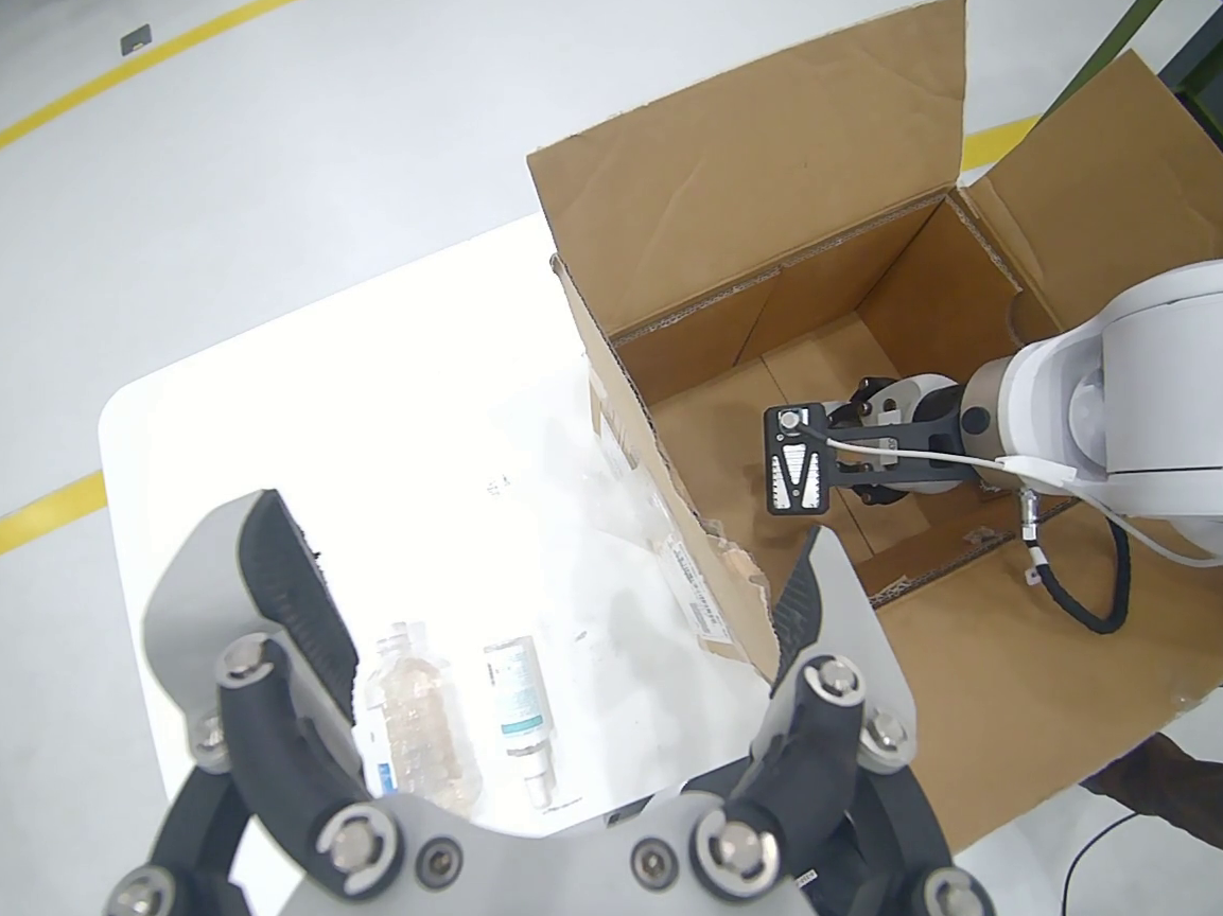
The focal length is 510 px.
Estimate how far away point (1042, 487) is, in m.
0.245
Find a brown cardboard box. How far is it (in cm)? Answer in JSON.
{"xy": [767, 234], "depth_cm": 34.2}
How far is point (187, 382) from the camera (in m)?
0.562
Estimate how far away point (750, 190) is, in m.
0.323
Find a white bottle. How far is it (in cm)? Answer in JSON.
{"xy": [512, 663], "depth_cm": 43.9}
